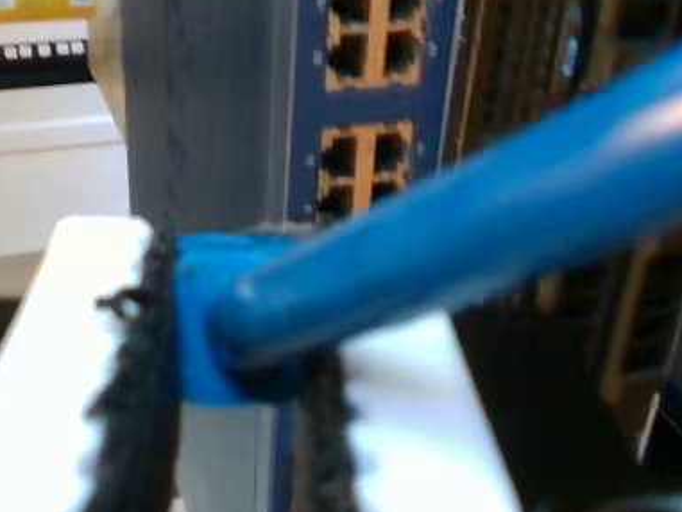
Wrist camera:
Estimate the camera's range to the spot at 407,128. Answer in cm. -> Roughly 29 centimeters.
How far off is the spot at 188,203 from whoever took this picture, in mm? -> Somewhere near 383 millimeters.
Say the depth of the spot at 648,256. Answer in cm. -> 31 centimeters or so.
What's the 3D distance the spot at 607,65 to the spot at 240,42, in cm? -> The distance is about 10 centimeters.
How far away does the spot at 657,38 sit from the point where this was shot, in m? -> Depth: 0.28 meters.
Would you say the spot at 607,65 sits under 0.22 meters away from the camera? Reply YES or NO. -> NO
